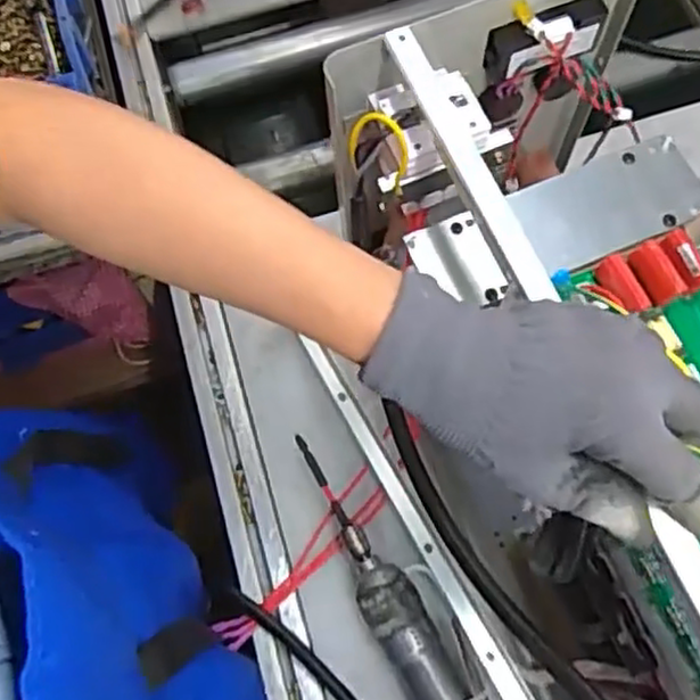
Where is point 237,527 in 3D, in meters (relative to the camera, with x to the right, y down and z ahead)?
(-0.092, 0.139, 0.666)

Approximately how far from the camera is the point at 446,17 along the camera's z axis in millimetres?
430

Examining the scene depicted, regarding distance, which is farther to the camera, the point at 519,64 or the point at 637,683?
the point at 637,683

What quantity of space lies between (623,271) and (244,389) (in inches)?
13.97

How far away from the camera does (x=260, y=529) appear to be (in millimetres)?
665

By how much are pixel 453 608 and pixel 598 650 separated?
105 millimetres

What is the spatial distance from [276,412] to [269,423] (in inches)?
0.43

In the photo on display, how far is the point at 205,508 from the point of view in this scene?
1.232 m

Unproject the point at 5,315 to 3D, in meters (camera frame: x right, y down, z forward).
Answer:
(-0.402, -0.043, 0.918)

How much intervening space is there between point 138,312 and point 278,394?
0.952 feet

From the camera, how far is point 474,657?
1.977 feet

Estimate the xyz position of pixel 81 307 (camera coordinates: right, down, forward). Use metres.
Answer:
(-0.295, -0.049, 0.866)

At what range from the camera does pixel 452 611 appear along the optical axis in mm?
615

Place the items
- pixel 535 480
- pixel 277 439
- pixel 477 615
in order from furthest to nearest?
pixel 277 439 > pixel 477 615 > pixel 535 480

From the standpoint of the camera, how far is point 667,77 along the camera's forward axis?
31.38 inches

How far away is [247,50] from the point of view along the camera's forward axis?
31.81 inches

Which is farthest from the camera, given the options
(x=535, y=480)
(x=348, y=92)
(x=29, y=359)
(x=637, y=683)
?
(x=29, y=359)

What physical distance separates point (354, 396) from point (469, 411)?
0.335 m

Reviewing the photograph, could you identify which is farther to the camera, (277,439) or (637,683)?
(277,439)

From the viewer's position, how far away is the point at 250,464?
0.675 metres

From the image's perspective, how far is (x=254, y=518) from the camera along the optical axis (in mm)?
668

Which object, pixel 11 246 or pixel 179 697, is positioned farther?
pixel 11 246

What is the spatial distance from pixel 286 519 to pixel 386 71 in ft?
1.225
